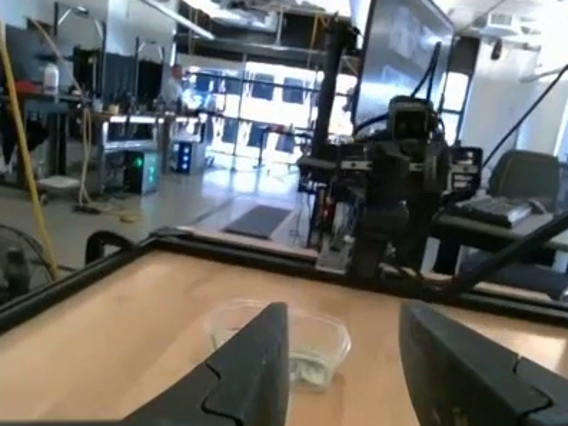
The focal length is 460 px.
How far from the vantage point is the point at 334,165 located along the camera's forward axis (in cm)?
60.5

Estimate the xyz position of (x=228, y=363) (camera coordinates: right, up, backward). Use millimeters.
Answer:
(-9, -24, -73)

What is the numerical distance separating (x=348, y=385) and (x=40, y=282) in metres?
1.547

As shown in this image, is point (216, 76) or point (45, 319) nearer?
point (45, 319)

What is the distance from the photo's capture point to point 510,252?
72.3 cm

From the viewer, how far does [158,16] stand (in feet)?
17.470

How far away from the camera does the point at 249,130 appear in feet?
17.122

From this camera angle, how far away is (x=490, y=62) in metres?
4.750

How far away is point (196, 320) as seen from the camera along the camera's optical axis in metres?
0.559

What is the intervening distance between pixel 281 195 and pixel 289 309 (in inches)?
174.70

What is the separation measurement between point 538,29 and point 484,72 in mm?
624

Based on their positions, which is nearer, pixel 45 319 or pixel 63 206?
pixel 45 319

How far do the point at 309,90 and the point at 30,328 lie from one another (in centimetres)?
480.8

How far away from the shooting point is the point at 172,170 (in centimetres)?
538.0

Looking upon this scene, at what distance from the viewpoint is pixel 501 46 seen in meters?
4.703

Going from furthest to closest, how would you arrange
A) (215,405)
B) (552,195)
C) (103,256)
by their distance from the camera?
(552,195), (103,256), (215,405)

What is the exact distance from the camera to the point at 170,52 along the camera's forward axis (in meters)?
5.345

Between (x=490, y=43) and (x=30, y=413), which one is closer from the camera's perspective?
(x=30, y=413)

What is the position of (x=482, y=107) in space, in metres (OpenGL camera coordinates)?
(2.073, 1.092, -4.801)

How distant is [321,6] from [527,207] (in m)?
4.180

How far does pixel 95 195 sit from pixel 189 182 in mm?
1147

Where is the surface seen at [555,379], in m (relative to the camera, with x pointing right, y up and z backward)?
(0.039, -0.024, -0.064)

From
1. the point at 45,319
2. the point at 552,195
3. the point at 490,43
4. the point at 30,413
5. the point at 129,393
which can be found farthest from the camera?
the point at 490,43
